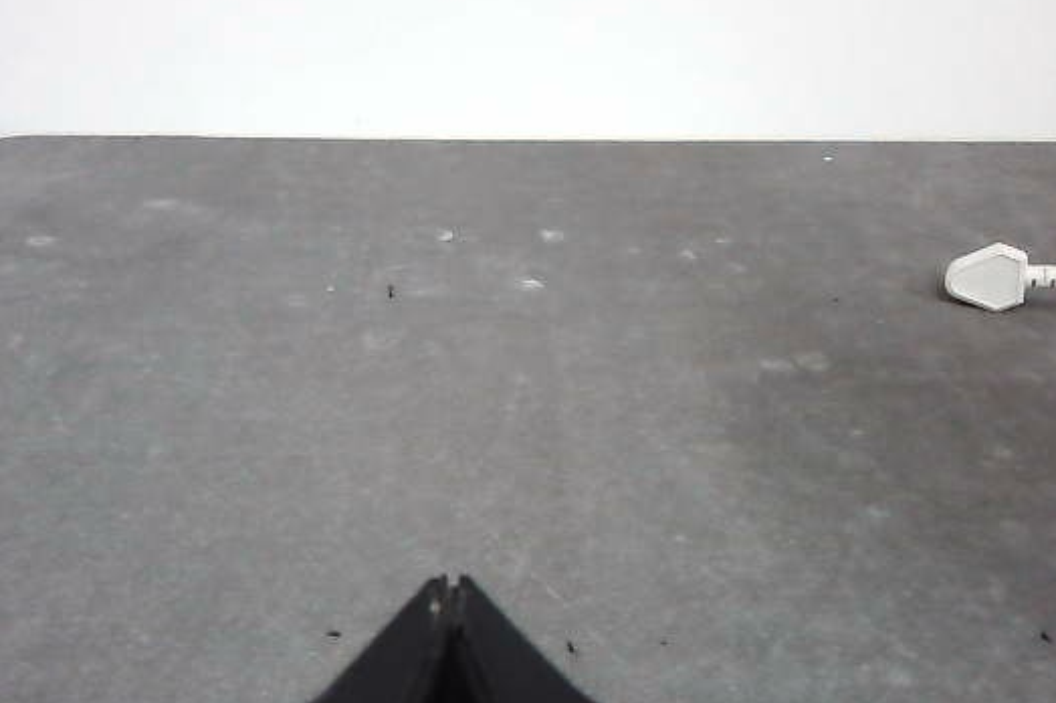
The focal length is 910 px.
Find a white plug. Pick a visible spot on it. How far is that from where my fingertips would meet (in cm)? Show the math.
Where the fingertips would meet: pixel (449, 606), depth ≈ 13.3 cm
White plug: pixel (992, 277), depth ≈ 46.3 cm
Forward = object depth - fingertip depth = 46.3 - 13.3 = 33.0 cm
Right of the fingertips ≈ 27.3 cm
Down from the fingertips ≈ -9.9 cm
Distance = √(forward² + right² + down²) = √(33.0² + 27.3² + (-9.9)²) = 44.0 cm
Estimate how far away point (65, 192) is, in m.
0.60
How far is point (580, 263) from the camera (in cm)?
51.2
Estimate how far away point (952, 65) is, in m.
0.69
